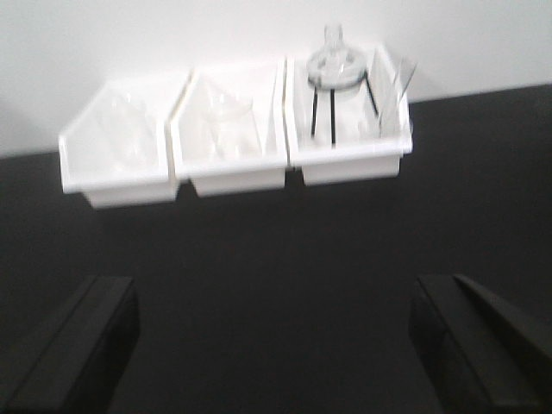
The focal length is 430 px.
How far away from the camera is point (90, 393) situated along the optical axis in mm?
82

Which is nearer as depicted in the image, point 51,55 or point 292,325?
point 292,325

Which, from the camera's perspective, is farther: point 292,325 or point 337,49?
point 337,49

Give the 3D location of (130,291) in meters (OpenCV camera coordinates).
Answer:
(-0.036, 0.025, 0.106)

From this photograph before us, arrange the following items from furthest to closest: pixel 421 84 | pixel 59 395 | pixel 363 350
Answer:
pixel 421 84
pixel 363 350
pixel 59 395

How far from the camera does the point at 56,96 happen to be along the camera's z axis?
2.517 feet

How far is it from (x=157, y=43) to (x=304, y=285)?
477 millimetres

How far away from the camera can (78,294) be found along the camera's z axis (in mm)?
101

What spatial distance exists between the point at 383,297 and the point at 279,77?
14.63 inches

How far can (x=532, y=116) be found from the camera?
25.45 inches

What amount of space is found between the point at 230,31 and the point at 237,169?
0.852 ft

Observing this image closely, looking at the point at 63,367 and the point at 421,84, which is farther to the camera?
the point at 421,84

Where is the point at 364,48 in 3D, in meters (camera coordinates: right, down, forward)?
(0.143, -0.232, 0.688)

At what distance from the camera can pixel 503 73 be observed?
712 millimetres

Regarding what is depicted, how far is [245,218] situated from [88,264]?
20.7 centimetres

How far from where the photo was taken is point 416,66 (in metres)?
0.71

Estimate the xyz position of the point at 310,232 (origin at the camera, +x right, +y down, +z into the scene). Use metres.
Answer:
(0.043, 0.050, 0.526)

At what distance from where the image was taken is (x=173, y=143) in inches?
22.74

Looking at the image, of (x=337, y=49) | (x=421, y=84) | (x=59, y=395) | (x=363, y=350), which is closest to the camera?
(x=59, y=395)

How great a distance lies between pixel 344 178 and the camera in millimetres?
593

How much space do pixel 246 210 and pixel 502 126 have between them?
40.2 cm

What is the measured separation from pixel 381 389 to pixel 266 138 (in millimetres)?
379

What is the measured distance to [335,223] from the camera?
1.741 feet
